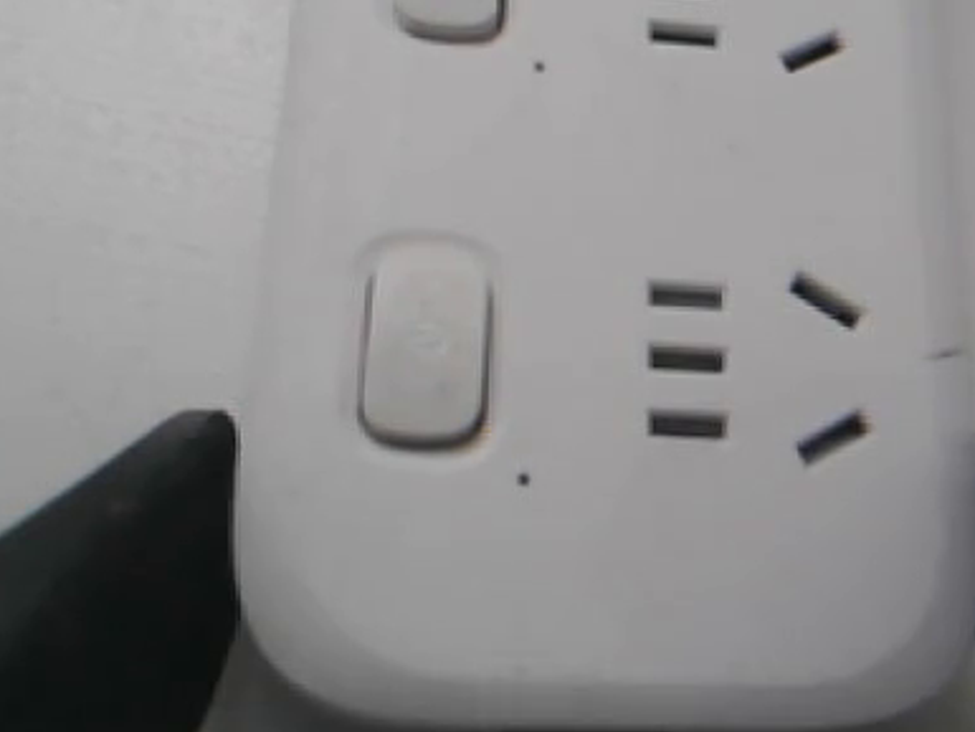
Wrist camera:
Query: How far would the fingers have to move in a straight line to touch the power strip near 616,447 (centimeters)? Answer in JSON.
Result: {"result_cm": 1.1}
